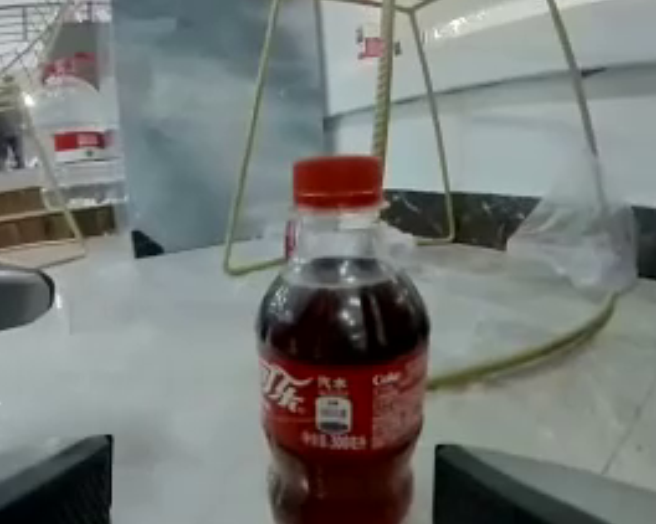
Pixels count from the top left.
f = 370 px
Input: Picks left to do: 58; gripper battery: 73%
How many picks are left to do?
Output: 58 picks left
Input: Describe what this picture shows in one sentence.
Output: A small bottle of dark soda with a red cap and red label stands on a pale tiled surface between two dark gripper fingers, with gold metal frames behind it.
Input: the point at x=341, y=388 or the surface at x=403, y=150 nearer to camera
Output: point at x=341, y=388
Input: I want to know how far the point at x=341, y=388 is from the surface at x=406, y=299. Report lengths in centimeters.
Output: 3.4
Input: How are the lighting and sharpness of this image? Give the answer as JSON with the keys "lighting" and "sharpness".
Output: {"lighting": "bright", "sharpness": "somewhat soft and grainy"}
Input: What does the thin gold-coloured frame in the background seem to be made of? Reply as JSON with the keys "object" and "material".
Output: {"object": "gold-coloured frame", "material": "metal"}
